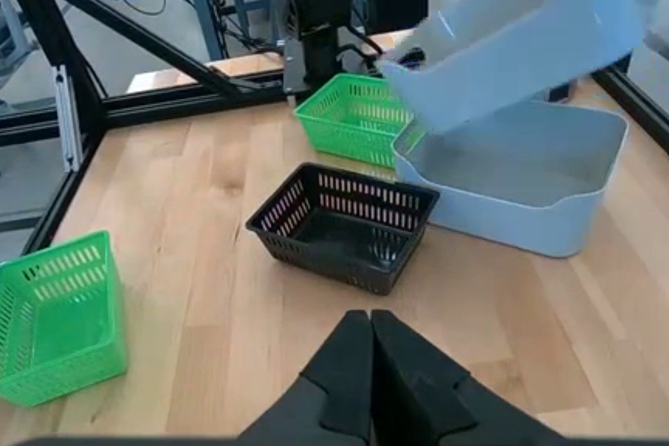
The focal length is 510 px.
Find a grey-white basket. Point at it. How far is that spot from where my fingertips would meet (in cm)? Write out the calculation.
Where the fingertips would meet: at (367, 337), depth ≈ 10.9 cm
Grey-white basket: at (518, 169), depth ≈ 55.5 cm
Forward = object depth - fingertip depth = 55.5 - 10.9 = 44.6 cm
Right of the fingertips ≈ 20.9 cm
Down from the fingertips ≈ -10.8 cm
Total distance = √(forward² + right² + down²) = √(44.6² + 20.9² + (-10.8)²) = 50.4 cm
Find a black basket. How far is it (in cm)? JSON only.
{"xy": [339, 223], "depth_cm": 54.0}
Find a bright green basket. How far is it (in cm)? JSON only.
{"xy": [39, 347], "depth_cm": 47.5}
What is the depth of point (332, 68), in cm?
73.1
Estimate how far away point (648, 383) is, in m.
0.35
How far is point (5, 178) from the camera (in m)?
2.28
